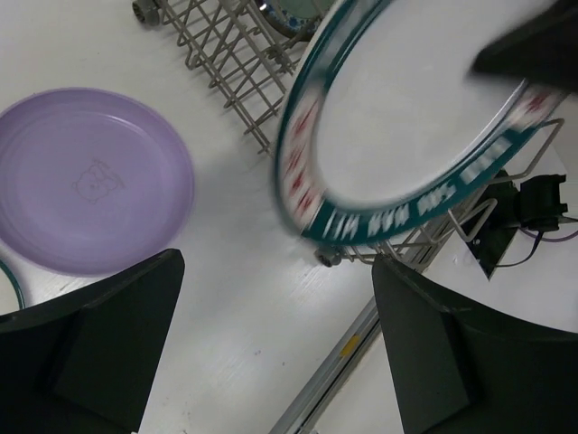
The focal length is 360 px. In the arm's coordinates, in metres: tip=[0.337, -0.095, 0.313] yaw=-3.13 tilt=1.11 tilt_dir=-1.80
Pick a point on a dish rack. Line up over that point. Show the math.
Dish rack: pixel (241, 31)
Spot straight below the gripper: (175, 274)
Error right in the image: about 0.027 m
Error up in the image: about 0.229 m
Image right, in the arm's axes = (cos(yaw), sin(yaw)) = (cos(-3.13), sin(-3.13)) = (-1.000, -0.012)
Image up, in the arm's axes = (-sin(yaw), cos(yaw)) = (0.012, -1.000)
Move = error right * image right + error up * image up = 0.027 * (-1.000, -0.012) + 0.229 * (0.012, -1.000) = (-0.024, -0.229) m
Target = tip + move = (0.337, -0.095) + (-0.024, -0.229) = (0.313, -0.324) m
Length of the move = sqrt((-0.024)^2 + (-0.229)^2) = 0.230 m
Lined up before moving (within 0.02 m)? 0.230 >= 0.02, so no
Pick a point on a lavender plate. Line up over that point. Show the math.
Lavender plate: pixel (97, 169)
Spot straight below the gripper: (175, 274)
Error right in the image: about -0.093 m
Error up in the image: about 0.112 m
Image right, in the arm's axes = (cos(yaw), sin(yaw)) = (cos(-3.13), sin(-3.13)) = (-1.000, -0.012)
Image up, in the arm's axes = (-sin(yaw), cos(yaw)) = (0.012, -1.000)
Move = error right * image right + error up * image up = -0.093 * (-1.000, -0.012) + 0.112 * (0.012, -1.000) = (0.094, -0.111) m
Target = tip + move = (0.337, -0.095) + (0.094, -0.111) = (0.431, -0.206) m
Length of the move = sqrt(0.094^2 + (-0.111)^2) = 0.145 m
Lined up before moving (within 0.02 m)? 0.145 >= 0.02, so no
